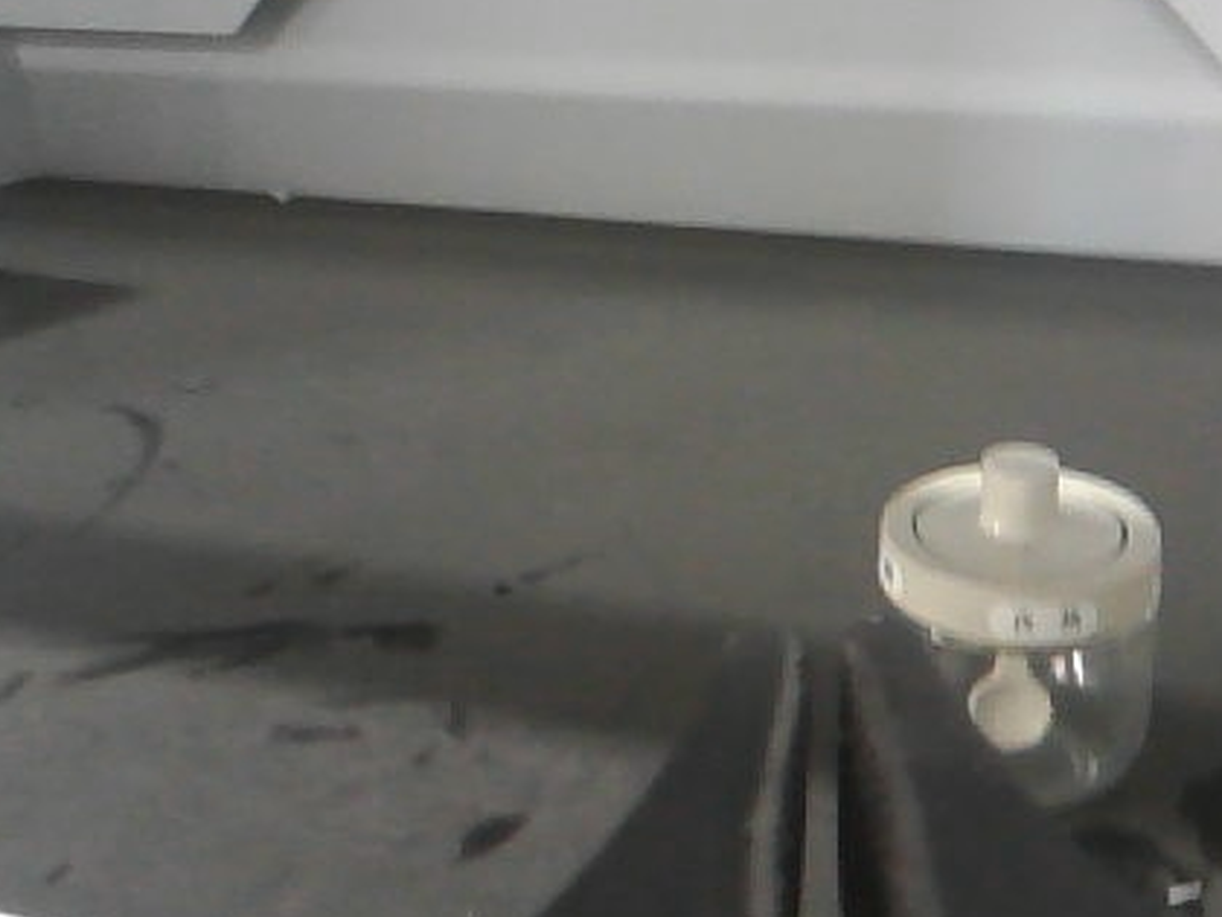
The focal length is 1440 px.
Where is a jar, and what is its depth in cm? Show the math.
Location: (1019, 560)
Edges: (961, 466), (1142, 741)
Apparent size = √((1142 − 961)² + (741 − 466)²) = 329 px
Actual size ≈ 9.8 cm
Depth = focal length × actual size / apparent size = 1440 × 9.8 / 329 = 42.9 cm
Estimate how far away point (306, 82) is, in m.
1.136
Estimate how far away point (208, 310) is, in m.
0.889
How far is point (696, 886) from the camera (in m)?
0.080
